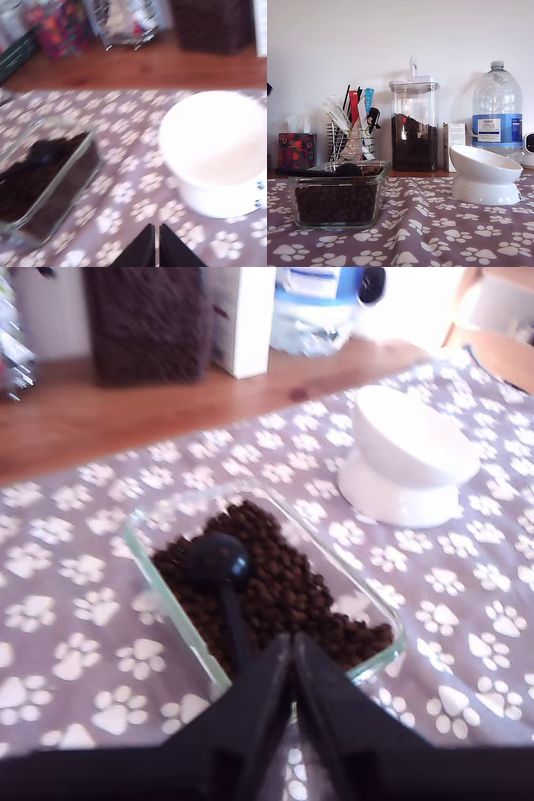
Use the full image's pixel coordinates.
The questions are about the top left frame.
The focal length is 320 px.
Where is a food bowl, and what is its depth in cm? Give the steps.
Position in the image: (218, 147)
Edge pixels: (198, 93), (251, 211)
Size in pixels = √((251 − 198)² + (211 − 93)²) = 129 px
Actual size ≈ 15.2 cm
Distance from the camera = focal length × actual size / size in pixels = 320 × 15.2 / 129 = 37.7 cm
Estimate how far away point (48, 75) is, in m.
0.754
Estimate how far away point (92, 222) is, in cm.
40.4
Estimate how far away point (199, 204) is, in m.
0.367
